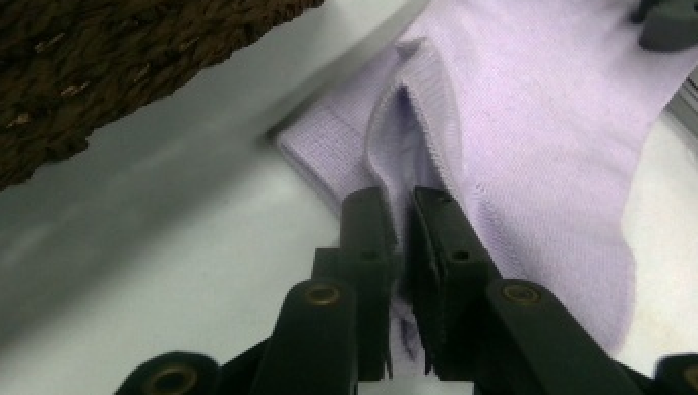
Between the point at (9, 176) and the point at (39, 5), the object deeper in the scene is the point at (9, 176).
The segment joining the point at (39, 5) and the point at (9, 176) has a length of 3.9 cm.
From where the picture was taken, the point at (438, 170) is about 9.8 cm away.
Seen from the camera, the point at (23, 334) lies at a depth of 9.2 cm.
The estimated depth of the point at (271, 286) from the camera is 10.6 cm.
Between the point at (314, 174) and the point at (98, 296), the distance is 5.5 cm.
